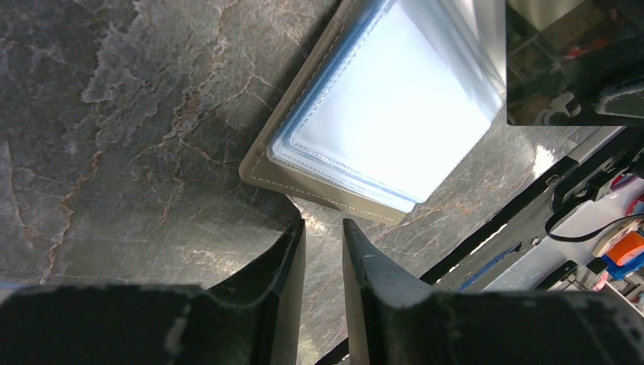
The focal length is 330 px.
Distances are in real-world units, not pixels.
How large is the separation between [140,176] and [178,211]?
2.0 centimetres

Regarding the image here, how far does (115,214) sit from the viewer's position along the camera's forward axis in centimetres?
10.3

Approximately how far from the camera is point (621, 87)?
96mm

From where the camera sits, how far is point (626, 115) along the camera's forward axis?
4.05 inches

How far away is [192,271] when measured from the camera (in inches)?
5.35

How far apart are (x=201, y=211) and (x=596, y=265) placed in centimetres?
78.6

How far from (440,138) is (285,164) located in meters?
0.071

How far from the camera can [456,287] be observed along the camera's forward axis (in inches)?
12.89

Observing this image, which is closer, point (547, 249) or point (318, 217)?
point (318, 217)

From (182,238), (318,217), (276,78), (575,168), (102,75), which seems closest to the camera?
(102,75)

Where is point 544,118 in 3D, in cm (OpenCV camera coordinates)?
(7.9, -2.4, 11.8)

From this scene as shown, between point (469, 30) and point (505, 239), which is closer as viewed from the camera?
point (469, 30)

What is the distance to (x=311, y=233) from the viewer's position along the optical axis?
0.522 feet

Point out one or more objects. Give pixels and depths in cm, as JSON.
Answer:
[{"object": "black card", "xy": [569, 53], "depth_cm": 9.7}]

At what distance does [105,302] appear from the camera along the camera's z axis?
32 millimetres

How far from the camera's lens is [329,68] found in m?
0.100

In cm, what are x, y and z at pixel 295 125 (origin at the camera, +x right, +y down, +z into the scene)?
(-1.0, -1.8, 10.3)

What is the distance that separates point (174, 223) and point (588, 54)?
0.465ft
